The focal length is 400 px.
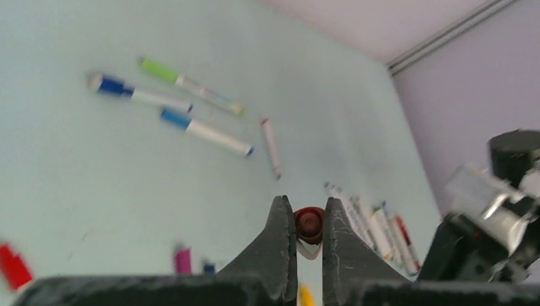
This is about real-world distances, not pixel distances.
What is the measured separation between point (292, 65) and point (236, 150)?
0.244m

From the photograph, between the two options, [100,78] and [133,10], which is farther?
[133,10]

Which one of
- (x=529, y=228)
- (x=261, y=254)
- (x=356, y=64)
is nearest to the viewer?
(x=261, y=254)

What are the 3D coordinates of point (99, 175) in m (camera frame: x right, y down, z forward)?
(-0.154, 0.021, 0.383)

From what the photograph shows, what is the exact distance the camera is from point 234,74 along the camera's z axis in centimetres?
56.8

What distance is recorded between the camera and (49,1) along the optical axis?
423mm

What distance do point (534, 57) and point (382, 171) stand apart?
16.57 inches

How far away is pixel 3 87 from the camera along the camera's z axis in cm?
36.1

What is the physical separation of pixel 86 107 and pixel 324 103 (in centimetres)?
40.8

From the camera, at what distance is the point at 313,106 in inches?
26.54

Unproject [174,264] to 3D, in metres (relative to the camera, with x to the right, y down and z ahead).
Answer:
(-0.091, 0.108, 0.394)

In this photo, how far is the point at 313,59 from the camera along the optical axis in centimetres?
73.8

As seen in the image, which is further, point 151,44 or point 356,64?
point 356,64

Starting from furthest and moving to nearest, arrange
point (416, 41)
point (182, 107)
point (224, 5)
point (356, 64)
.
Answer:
point (416, 41) → point (356, 64) → point (224, 5) → point (182, 107)

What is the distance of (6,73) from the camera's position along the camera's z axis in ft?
1.206

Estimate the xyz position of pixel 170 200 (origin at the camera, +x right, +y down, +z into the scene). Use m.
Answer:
(-0.100, 0.049, 0.421)

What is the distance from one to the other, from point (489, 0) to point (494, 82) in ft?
0.604

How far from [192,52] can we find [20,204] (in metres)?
0.277

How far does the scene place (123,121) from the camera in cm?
42.2

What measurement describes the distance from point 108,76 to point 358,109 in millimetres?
490

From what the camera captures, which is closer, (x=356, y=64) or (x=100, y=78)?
(x=100, y=78)

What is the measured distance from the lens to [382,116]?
0.848m

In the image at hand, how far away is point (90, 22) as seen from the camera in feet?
1.462
